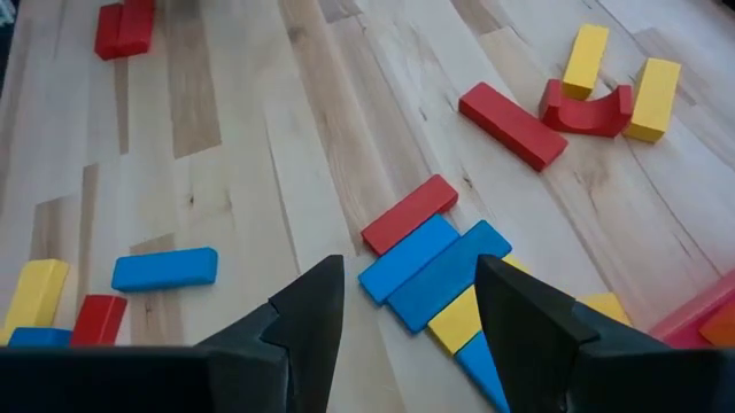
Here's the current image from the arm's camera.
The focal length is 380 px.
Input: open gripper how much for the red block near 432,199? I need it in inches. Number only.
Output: 0.9
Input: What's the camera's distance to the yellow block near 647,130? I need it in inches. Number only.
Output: 11.3
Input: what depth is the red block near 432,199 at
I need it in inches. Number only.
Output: 11.0
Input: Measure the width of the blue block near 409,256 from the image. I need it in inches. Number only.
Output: 0.9
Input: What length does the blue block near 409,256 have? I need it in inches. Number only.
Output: 3.0
